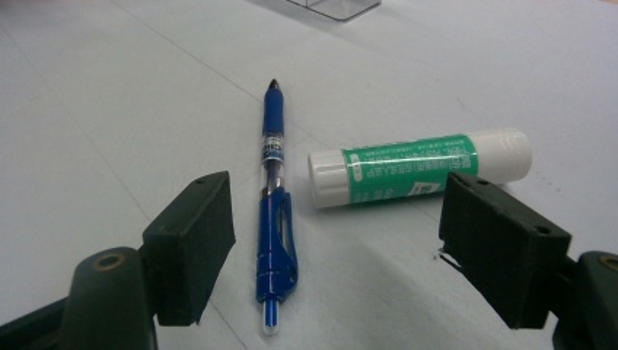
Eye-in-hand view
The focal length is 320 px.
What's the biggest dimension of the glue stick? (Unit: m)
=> Roughly 0.098 meters at its longest.
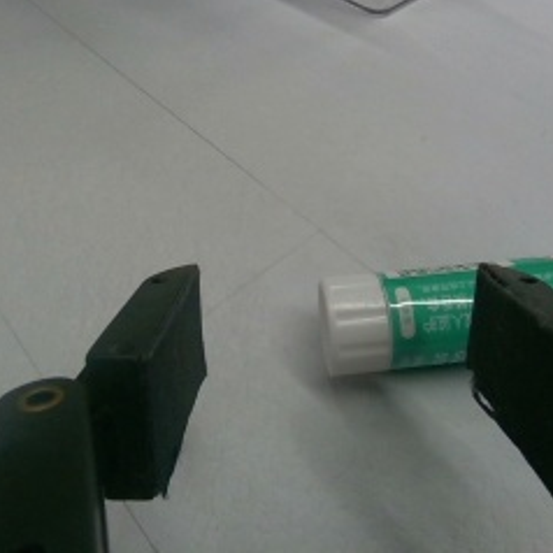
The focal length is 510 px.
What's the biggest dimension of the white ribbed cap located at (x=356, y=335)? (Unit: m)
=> Roughly 0.024 meters at its longest.
